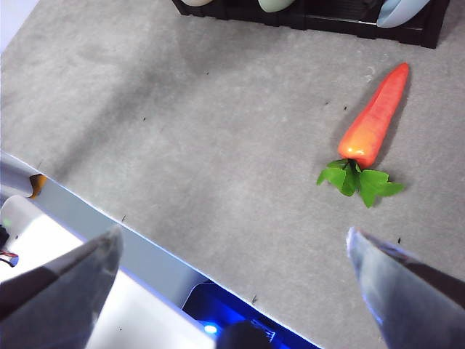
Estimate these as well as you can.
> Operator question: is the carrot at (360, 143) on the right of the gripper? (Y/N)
Y
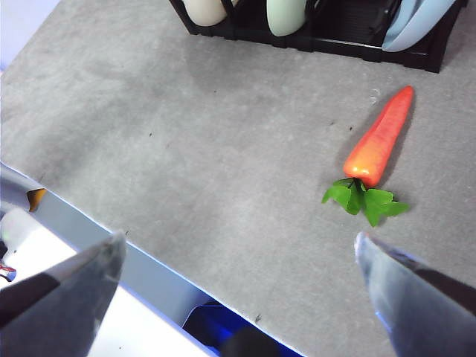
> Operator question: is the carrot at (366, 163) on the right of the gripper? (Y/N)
Y
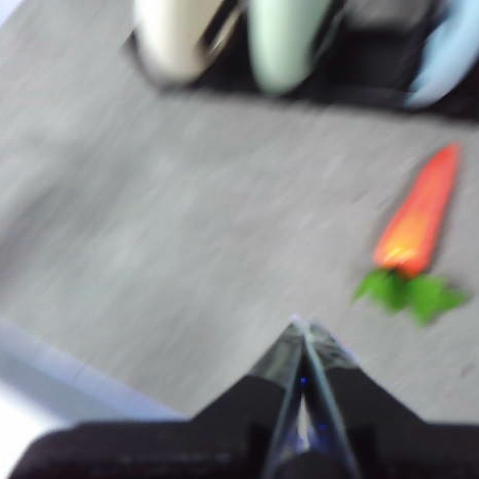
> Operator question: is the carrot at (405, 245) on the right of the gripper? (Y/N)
Y
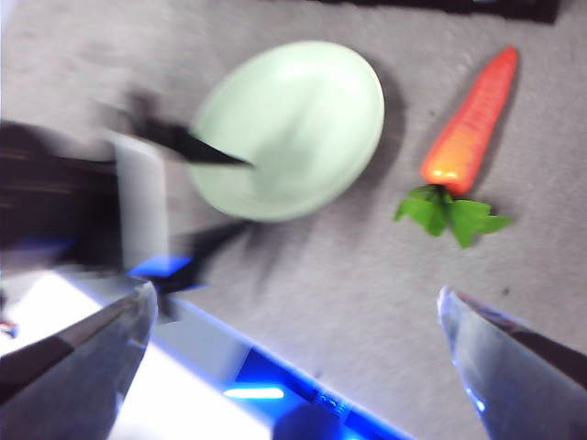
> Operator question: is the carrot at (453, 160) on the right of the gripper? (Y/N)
Y
